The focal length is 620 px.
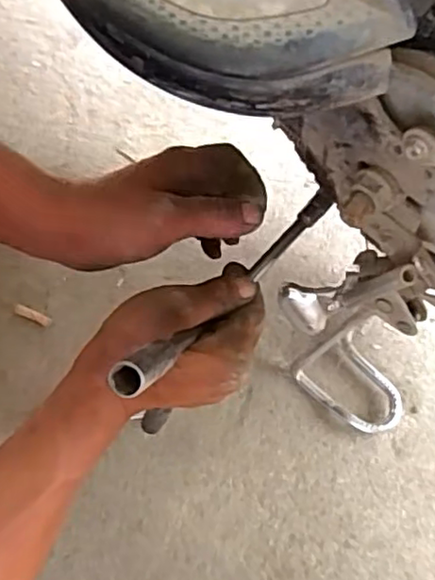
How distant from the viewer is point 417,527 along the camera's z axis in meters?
0.48

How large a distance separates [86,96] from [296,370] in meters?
0.35

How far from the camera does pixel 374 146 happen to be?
338mm

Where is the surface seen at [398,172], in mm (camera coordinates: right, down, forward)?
(96, -58, 337)

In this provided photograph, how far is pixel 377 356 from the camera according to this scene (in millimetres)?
547

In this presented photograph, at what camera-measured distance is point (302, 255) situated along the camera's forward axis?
587mm

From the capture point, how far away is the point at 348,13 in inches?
9.93

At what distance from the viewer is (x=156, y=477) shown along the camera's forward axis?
50.8 centimetres

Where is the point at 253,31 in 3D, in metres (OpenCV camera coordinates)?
(0.014, -0.092, 0.251)

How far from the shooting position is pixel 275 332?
0.56 metres

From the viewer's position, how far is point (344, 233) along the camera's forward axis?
0.60 m

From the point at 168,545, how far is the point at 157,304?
23.8cm

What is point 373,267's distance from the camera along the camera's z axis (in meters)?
0.40

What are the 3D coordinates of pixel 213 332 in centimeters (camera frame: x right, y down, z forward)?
(-0.1, 2.8, 36.8)
